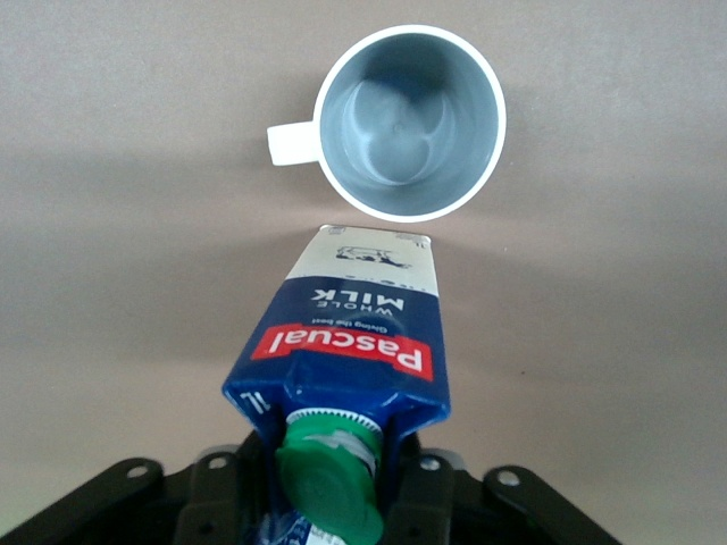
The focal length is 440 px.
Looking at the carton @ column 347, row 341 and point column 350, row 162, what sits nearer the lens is the carton @ column 347, row 341.
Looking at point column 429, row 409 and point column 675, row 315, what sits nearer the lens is point column 429, row 409.
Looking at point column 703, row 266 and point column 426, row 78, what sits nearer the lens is point column 426, row 78.
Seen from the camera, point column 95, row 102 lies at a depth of 27.8 cm.
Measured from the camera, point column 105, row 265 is 31.5 cm away.
